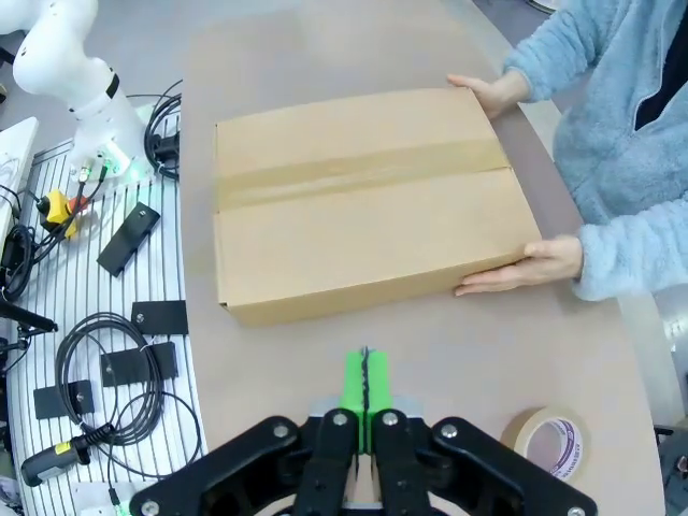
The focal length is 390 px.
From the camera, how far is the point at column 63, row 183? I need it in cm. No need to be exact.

The camera is 73 centimeters from the point at column 63, row 183.

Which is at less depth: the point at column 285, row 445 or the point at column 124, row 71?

The point at column 285, row 445 is closer to the camera.

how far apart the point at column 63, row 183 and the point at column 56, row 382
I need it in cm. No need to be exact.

Looks like 48 centimeters.

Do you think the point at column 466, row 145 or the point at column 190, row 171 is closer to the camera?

Closer: the point at column 466, row 145

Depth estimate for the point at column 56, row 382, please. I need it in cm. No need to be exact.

Estimated at 53 centimeters.

